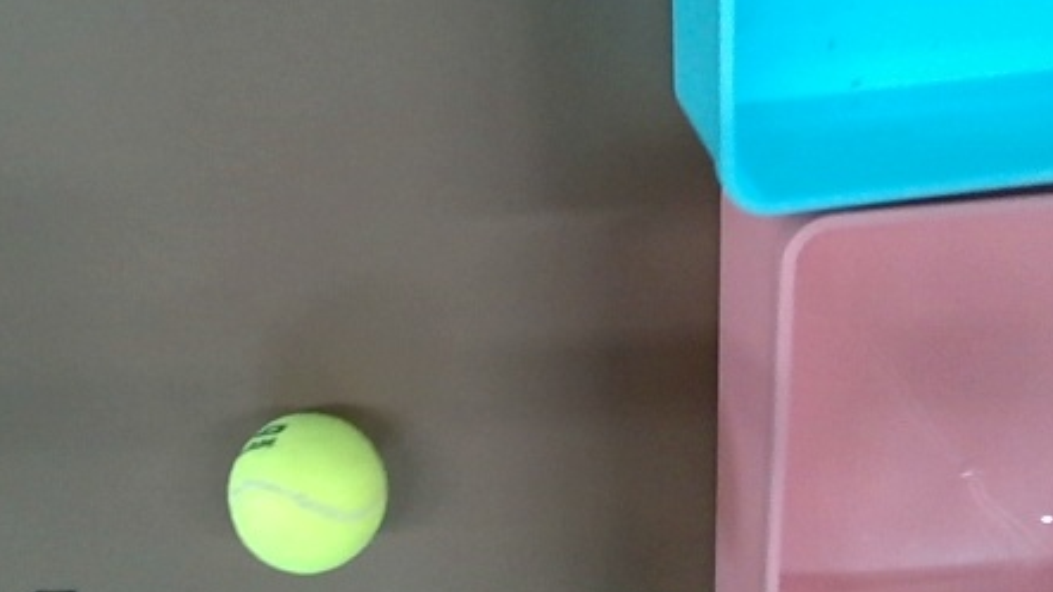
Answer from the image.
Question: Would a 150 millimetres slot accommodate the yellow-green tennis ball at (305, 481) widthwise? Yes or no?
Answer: yes

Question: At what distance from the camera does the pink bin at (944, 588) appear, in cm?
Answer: About 44.1 centimetres from the camera.

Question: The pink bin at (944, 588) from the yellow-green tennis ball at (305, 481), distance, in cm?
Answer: It's about 31.4 centimetres.

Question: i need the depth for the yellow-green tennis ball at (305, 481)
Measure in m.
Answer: It's 0.380 metres away.

